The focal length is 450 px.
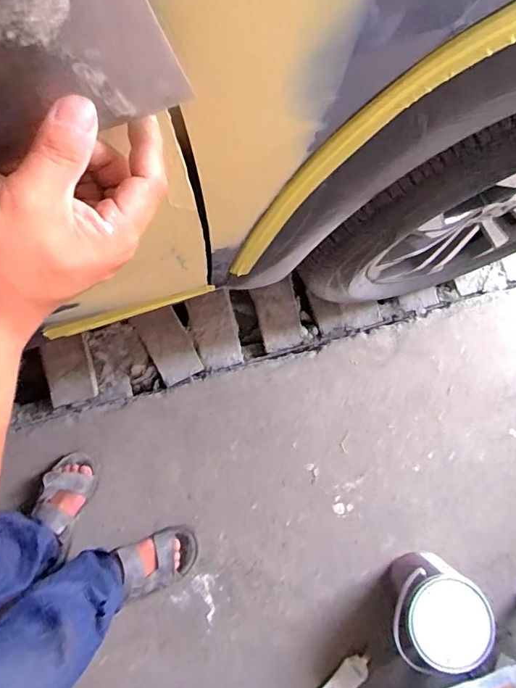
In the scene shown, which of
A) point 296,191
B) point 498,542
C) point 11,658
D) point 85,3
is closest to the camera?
point 85,3

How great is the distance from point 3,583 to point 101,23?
93.6 centimetres

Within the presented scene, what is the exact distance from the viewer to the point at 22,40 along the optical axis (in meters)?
0.186

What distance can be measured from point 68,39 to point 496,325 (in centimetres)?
112.8

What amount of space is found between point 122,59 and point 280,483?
3.120ft

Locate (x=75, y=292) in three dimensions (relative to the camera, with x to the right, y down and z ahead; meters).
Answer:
(-0.092, -0.028, 0.230)

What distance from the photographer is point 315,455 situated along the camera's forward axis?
3.419 feet

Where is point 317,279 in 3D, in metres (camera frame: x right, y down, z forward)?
(0.102, -0.114, 0.762)

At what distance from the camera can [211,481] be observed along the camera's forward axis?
104.8cm

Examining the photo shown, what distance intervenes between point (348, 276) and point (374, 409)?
1.381 feet

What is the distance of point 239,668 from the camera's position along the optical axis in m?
0.986

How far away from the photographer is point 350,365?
1.073 m

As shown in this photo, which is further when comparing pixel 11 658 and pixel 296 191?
pixel 11 658

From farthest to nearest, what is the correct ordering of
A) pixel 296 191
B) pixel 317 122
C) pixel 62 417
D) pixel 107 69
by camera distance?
1. pixel 62 417
2. pixel 296 191
3. pixel 317 122
4. pixel 107 69

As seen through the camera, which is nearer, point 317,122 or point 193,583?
point 317,122

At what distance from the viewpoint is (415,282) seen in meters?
1.042

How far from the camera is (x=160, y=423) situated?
1.046m

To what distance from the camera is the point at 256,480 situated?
3.429ft

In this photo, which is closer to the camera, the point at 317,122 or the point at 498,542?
the point at 317,122

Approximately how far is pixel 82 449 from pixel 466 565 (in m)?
0.862

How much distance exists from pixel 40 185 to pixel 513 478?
1094 mm

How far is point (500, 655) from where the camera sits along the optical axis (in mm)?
874

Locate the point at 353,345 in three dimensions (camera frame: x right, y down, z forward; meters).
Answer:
(0.231, -0.003, 1.091)
